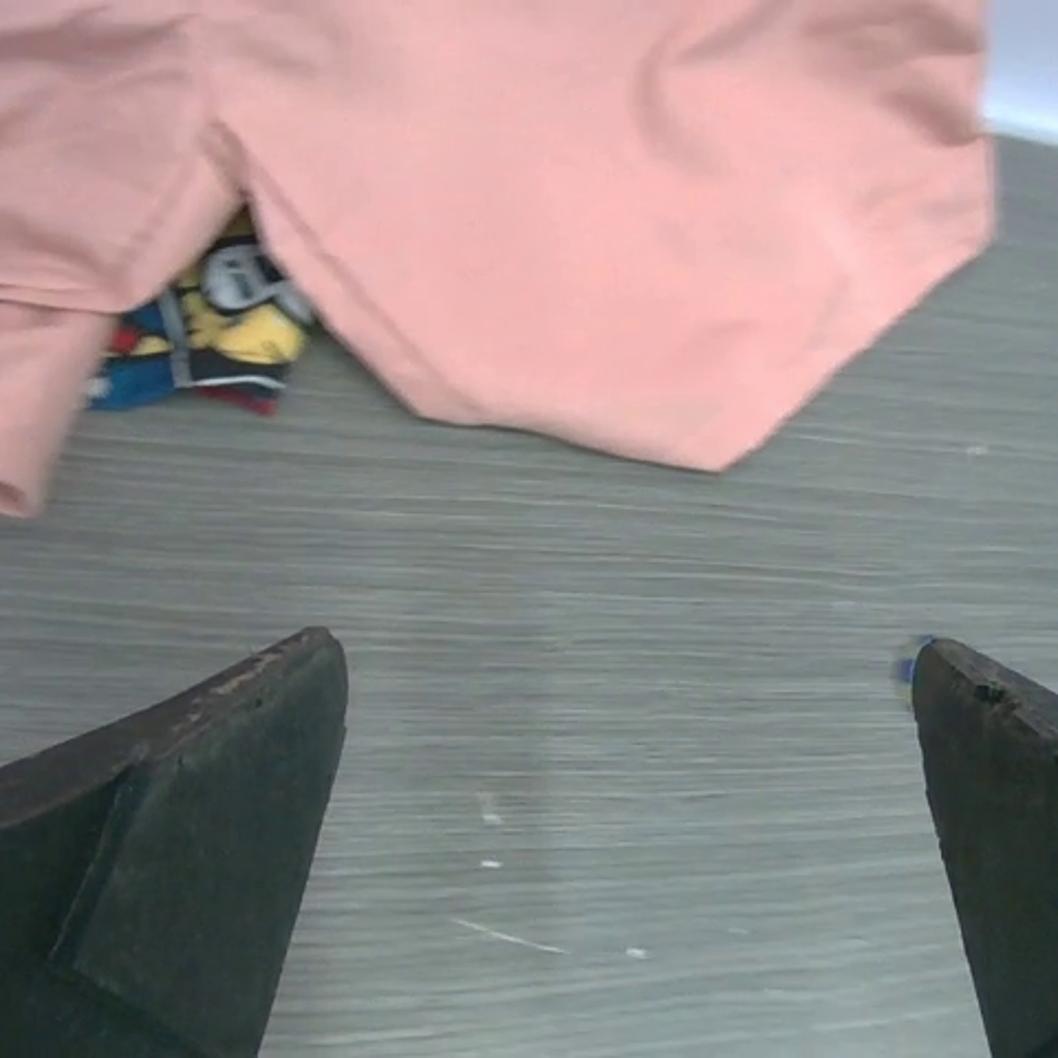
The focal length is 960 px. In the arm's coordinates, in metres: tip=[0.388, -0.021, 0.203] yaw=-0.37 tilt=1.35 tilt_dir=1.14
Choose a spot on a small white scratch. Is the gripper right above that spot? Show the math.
Small white scratch: pixel (474, 926)
Going straight down, the gripper lands at: (475, 839)
Offset right in the image ≈ 0.003 m
Offset up in the image ≈ -0.026 m
Image right, in the arm's axes = (cos(yaw), sin(yaw)) = (cos(-0.37), sin(-0.37)) = (0.932, -0.362)
Image up, in the arm's axes = (-sin(yaw), cos(yaw)) = (0.362, 0.932)
Move = offset right × image right + offset up × image up = 0.003 × (0.932, -0.362) + (-0.026) × (0.362, 0.932) = (-0.007, -0.025) m
Goal = tip + move = (0.388, -0.021) + (-0.007, -0.025) = (0.381, -0.046) m
Length of the move = √((-0.007)² + (-0.025)²) = 0.026 m
Lined up (within 0.02 m)? 0.026 ≥ 0.02, so no
